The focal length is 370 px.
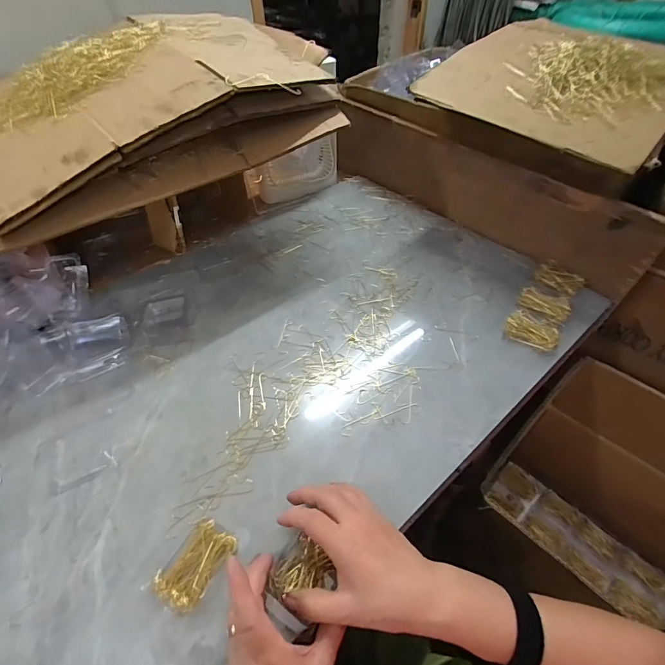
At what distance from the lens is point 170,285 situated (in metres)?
0.626

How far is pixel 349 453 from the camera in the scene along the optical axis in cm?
43.2

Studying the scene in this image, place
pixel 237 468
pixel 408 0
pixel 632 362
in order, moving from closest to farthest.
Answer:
1. pixel 237 468
2. pixel 632 362
3. pixel 408 0

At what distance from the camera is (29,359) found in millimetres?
509

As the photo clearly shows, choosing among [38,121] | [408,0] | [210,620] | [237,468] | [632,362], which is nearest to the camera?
[210,620]

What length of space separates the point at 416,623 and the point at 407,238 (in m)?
0.622

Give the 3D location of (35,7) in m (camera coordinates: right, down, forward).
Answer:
(-0.518, -0.568, 0.641)

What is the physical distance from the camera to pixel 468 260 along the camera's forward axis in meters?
0.683

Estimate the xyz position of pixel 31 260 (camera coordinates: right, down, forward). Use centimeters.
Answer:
(-54.4, -13.1, 66.3)

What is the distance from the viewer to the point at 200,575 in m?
0.344

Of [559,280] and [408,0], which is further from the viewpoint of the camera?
[408,0]

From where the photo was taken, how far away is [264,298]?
2.030ft

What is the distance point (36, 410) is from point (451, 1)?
1761mm

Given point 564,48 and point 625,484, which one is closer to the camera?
point 564,48

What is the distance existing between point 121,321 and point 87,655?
39.2 cm

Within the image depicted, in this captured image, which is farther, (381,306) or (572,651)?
(381,306)

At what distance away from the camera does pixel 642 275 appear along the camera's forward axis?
0.573m

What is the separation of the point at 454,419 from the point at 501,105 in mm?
487

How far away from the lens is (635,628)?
30.1cm

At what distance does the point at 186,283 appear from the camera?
0.630 m

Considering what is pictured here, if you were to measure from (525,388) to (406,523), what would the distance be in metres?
0.238

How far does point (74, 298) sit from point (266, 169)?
0.475 m

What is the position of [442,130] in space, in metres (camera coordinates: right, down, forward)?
(0.203, -0.375, 0.681)
